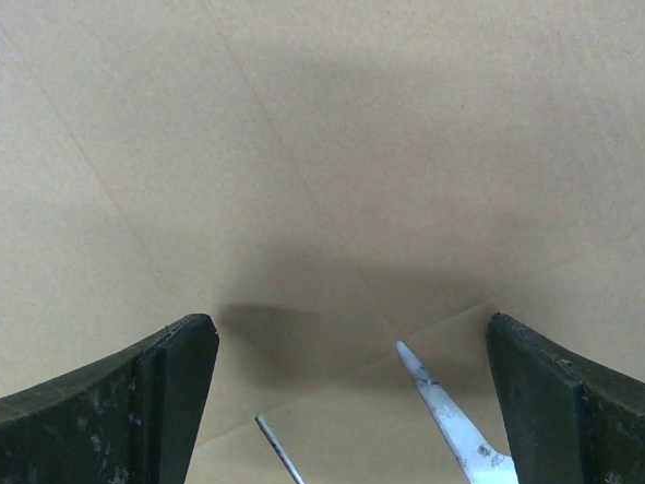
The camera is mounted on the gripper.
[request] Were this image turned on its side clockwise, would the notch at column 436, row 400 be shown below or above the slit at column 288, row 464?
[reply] below
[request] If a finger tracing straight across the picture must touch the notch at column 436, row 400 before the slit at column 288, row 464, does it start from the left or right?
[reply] right
